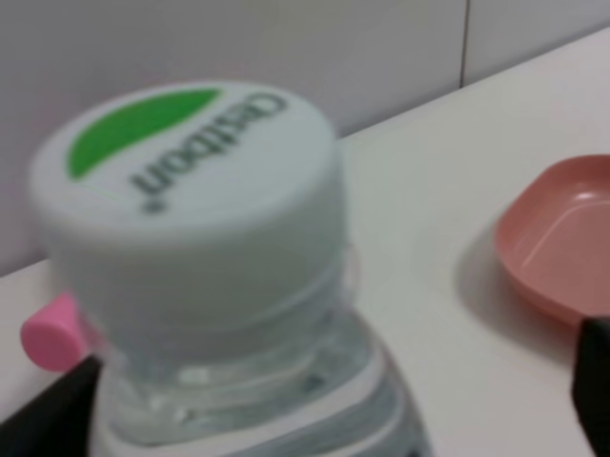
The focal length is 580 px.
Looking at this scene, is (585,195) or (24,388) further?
(585,195)

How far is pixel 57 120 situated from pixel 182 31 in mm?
102

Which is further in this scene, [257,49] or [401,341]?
[257,49]

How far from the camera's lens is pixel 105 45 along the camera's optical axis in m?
0.372

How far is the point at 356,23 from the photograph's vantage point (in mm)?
466

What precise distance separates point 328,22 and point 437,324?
0.259 metres

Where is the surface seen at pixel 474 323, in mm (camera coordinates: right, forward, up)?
(91, 310, -52)

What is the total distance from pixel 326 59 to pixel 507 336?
0.882 ft

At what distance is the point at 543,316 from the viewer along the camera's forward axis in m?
0.313

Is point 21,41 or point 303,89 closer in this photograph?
point 21,41

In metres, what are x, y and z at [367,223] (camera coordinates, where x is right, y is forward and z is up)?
(0.044, 0.395, 0.001)

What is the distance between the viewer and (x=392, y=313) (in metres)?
0.319

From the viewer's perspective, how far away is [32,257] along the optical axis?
39.6 cm

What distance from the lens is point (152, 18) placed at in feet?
1.242

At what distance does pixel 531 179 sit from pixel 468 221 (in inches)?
3.20

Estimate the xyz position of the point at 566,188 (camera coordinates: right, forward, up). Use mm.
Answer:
(176, 392, 25)

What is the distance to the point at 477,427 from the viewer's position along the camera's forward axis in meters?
0.257

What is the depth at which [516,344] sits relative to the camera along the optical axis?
0.974 ft

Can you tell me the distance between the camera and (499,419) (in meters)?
0.260

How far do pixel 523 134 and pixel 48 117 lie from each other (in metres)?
0.375

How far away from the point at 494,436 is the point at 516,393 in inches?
1.09
